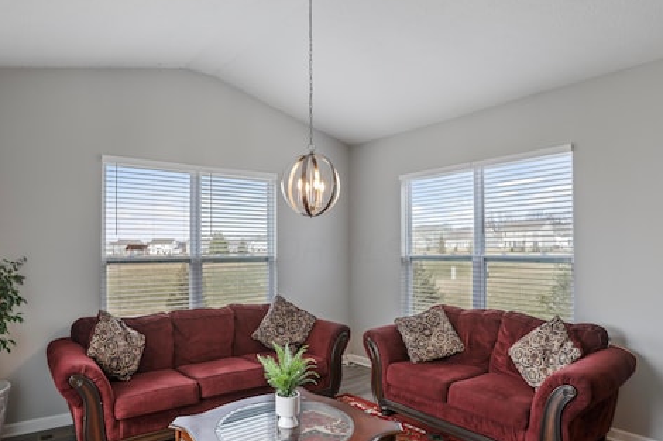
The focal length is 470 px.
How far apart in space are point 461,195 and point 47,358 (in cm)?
407

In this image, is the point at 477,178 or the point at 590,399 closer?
the point at 590,399

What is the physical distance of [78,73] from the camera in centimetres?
406

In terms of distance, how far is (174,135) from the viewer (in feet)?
15.0

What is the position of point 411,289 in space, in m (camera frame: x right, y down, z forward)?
(0.91, 0.80, 5.36)

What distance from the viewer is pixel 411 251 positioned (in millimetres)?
5400

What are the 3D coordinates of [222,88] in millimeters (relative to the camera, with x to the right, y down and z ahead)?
(-1156, -1388, 4958)

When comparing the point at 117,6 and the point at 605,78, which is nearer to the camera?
the point at 117,6

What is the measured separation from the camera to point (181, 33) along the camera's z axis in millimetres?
3685

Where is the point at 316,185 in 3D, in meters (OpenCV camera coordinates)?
(-0.11, -0.24, 3.28)

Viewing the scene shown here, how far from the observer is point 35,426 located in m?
3.64

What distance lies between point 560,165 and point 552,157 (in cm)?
11

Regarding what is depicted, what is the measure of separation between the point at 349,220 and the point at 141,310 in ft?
9.27

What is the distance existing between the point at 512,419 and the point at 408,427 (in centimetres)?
99

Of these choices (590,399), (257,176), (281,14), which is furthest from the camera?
(257,176)

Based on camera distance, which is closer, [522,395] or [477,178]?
[522,395]

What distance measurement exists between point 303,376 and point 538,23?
2.84 metres

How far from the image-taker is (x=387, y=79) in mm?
4399

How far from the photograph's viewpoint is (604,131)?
3.83 metres

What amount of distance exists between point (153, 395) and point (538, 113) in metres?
3.94

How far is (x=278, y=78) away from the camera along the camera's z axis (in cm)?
469

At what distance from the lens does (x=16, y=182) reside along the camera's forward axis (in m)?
3.71

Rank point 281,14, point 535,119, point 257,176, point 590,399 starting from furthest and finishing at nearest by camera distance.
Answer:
point 257,176
point 535,119
point 281,14
point 590,399
